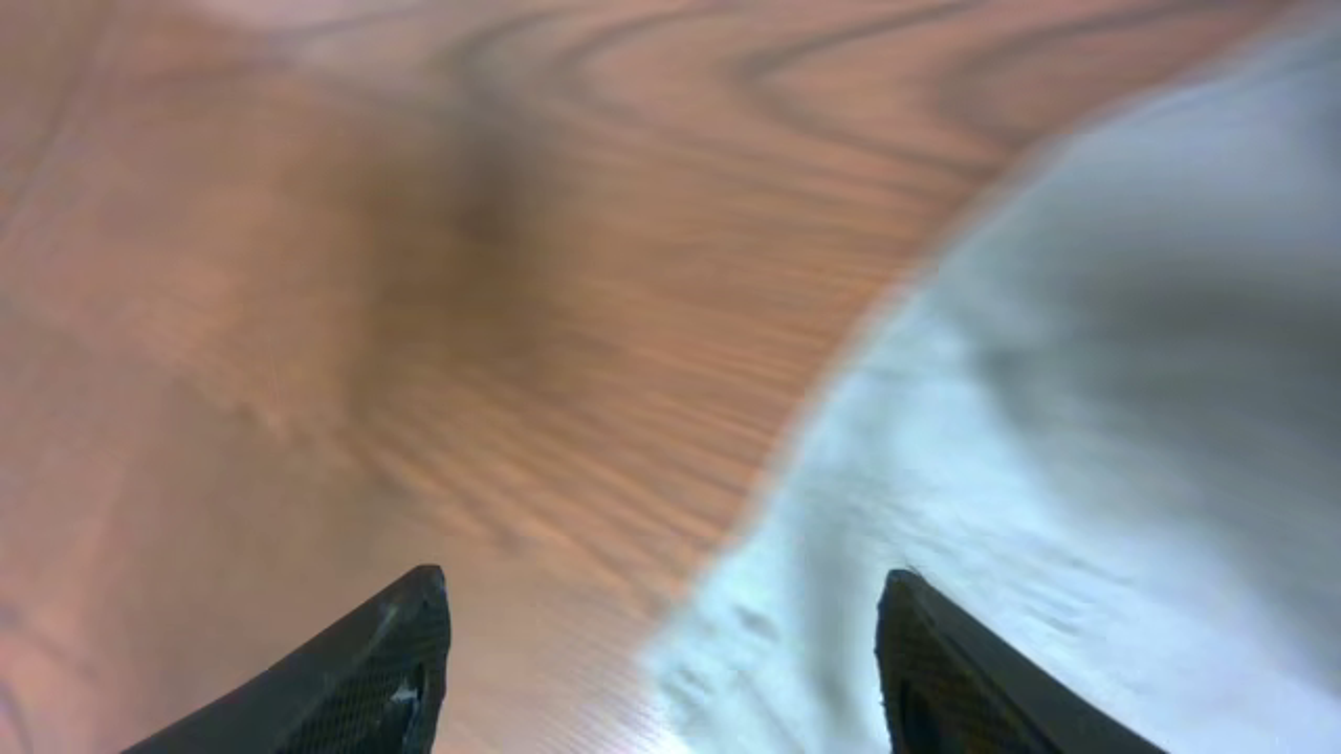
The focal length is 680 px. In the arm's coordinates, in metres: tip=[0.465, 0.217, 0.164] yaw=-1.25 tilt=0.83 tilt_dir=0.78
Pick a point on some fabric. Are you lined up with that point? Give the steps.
Fabric: pixel (1063, 447)
Where the gripper would land if lowered straight down: (872, 600)
Offset right in the image ≈ 0.066 m
Offset up in the image ≈ 0.050 m
Image right, in the arm's axes = (cos(yaw), sin(yaw)) = (cos(-1.25), sin(-1.25)) = (0.315, -0.949)
Image up, in the arm's axes = (-sin(yaw), cos(yaw)) = (0.949, 0.315)
Move = offset right × image right + offset up × image up = 0.066 × (0.315, -0.949) + 0.050 × (0.949, 0.315) = (0.068, -0.047) m
Target = tip + move = (0.465, 0.217) + (0.068, -0.047) = (0.533, 0.170) m
Length of the move = √(0.068² + (-0.047)²) = 0.083 m
Lined up (within 0.02 m)? 0.083 ≥ 0.02, so no
